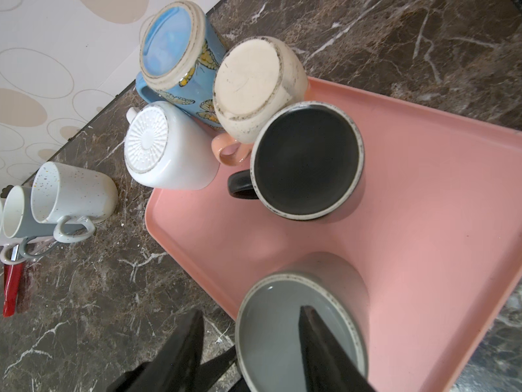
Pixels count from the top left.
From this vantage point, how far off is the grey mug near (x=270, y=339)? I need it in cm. About 14 cm from the camera.
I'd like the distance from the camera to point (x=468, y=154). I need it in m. 0.19 m or so.
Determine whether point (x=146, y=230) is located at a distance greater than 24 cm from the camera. Yes.
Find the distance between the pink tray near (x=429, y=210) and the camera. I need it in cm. I'd say 20 cm.
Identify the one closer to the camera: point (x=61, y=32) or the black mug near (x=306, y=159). That's the black mug near (x=306, y=159).
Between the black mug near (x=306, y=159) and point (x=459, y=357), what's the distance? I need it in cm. The distance is about 18 cm.
